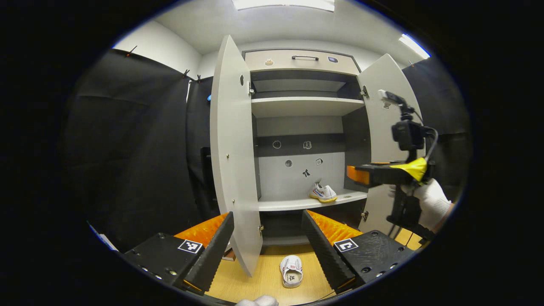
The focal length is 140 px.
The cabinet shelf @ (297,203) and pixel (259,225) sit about 17.7 centimeters from each other.
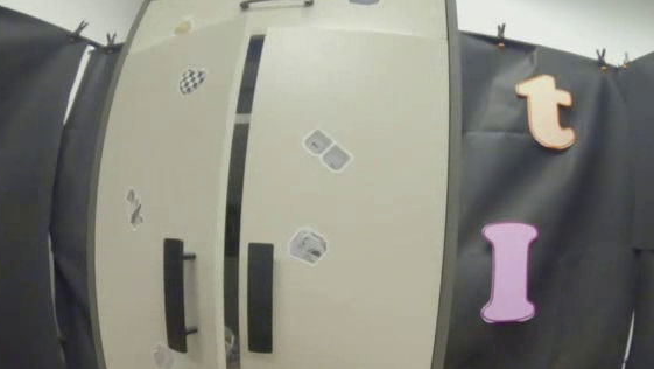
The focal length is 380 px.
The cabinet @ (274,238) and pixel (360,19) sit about 40.3 centimeters from each other.
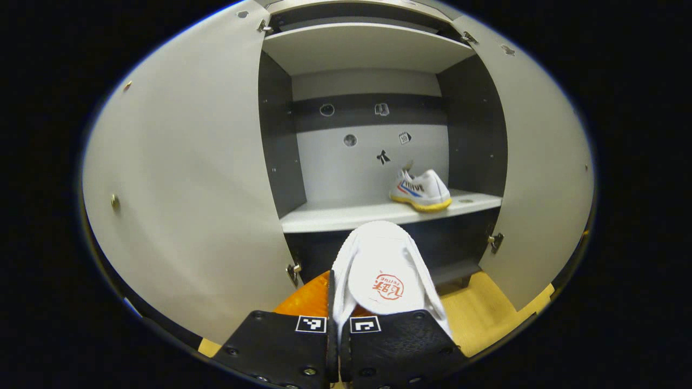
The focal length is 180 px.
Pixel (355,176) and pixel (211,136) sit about 41.4 centimeters from each other.
